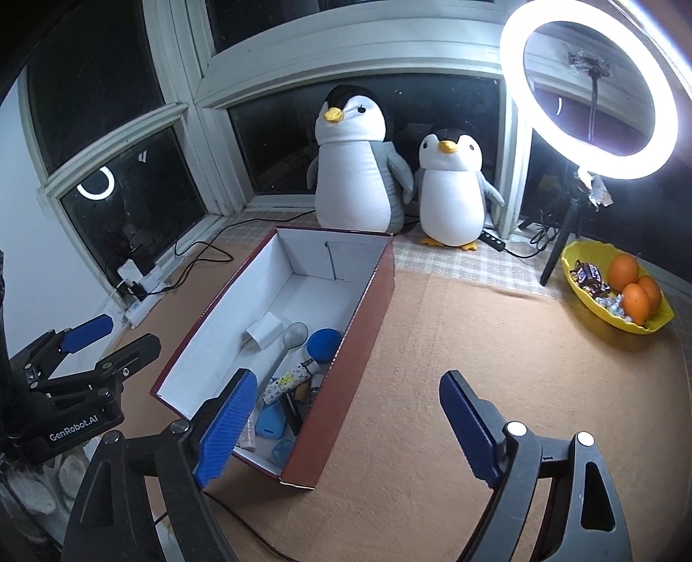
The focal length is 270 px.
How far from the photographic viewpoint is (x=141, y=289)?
46.7 cm

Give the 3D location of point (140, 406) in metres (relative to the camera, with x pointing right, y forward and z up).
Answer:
(-0.350, 0.324, -0.179)

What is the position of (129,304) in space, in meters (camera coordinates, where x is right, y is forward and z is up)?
(-0.516, 0.476, -0.012)

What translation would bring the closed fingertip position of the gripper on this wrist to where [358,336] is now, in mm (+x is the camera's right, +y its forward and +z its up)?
(11, 150, -2)

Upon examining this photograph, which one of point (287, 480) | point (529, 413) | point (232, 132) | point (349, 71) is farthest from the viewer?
point (232, 132)

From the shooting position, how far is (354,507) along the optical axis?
8.58 inches

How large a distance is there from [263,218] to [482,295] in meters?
0.560

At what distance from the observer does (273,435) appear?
0.921 ft

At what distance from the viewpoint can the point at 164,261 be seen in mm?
576

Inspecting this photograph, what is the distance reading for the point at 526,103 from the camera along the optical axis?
9.25 inches

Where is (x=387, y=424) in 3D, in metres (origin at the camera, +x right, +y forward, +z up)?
(0.046, 0.279, -0.142)

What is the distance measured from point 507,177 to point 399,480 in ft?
1.657

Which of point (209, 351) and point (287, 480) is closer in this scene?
point (287, 480)

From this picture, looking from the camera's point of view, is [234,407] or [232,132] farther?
[232,132]

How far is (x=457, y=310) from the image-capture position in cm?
37.2

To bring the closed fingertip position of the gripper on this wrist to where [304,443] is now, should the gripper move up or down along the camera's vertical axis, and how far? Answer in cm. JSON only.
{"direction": "down", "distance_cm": 8.1}

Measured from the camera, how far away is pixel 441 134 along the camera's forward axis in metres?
0.348

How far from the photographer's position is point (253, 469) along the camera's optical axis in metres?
0.257

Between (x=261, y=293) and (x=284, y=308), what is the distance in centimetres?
4.5

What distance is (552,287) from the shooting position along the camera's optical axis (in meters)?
0.366

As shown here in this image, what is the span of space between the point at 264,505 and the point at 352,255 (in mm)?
361

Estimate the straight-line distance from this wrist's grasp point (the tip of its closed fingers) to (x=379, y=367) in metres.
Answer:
0.212

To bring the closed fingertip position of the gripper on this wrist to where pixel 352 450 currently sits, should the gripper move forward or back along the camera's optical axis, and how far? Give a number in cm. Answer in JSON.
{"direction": "forward", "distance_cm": 13.5}

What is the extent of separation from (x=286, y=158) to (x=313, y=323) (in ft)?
1.514

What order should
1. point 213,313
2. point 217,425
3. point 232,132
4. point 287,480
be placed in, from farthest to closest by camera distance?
1. point 232,132
2. point 213,313
3. point 287,480
4. point 217,425

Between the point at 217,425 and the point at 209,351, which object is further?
the point at 209,351

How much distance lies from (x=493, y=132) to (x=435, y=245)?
0.851ft
